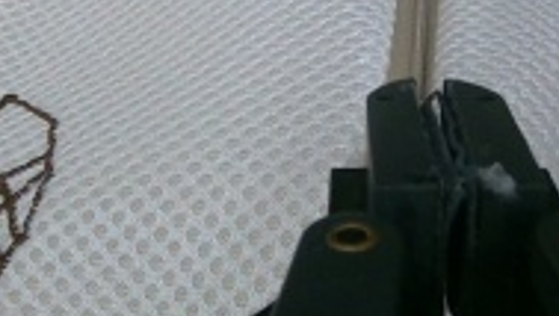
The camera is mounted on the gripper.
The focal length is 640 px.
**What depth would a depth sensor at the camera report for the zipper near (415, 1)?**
18 cm.

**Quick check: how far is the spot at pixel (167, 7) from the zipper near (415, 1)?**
7 cm.

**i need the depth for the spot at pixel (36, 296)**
16 cm.

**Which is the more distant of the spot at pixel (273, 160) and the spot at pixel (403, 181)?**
The spot at pixel (273, 160).

